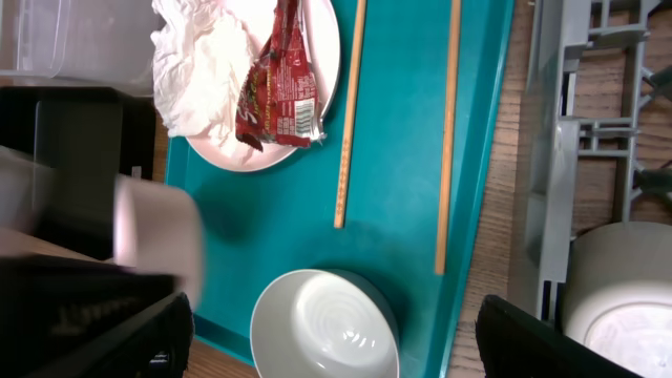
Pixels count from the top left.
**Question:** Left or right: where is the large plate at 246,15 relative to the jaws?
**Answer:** left

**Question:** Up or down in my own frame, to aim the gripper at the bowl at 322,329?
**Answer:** down

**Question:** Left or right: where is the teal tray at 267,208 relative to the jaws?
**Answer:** left

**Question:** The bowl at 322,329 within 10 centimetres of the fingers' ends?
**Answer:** no

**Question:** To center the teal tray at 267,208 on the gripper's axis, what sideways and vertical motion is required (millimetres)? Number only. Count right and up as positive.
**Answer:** (-62, -78)

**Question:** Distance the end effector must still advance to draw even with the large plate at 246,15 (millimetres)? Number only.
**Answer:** 282

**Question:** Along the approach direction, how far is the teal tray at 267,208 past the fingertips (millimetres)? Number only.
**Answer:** 208

